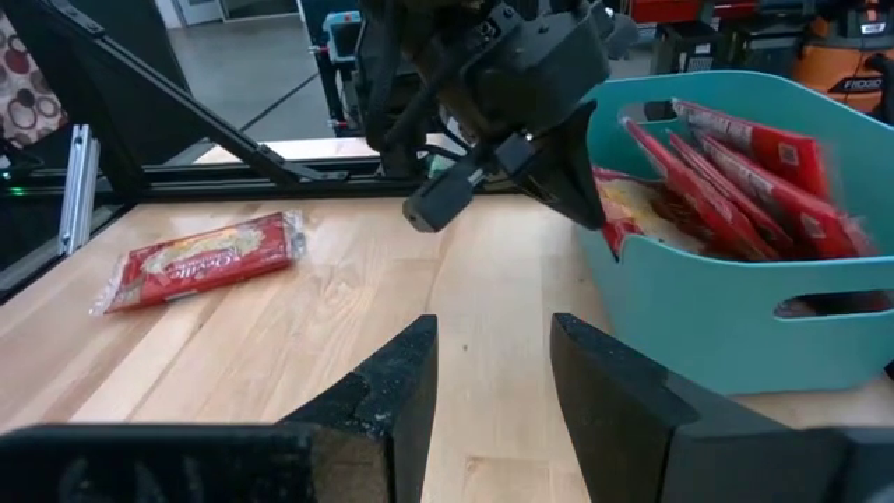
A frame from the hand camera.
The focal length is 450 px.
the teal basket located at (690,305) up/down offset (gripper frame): down: 5 cm
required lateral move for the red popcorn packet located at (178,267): left
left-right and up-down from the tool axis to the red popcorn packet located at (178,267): left: 27 cm, down: 11 cm
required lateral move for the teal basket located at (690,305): right
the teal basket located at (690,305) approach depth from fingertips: 11 cm
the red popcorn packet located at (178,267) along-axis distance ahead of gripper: 29 cm
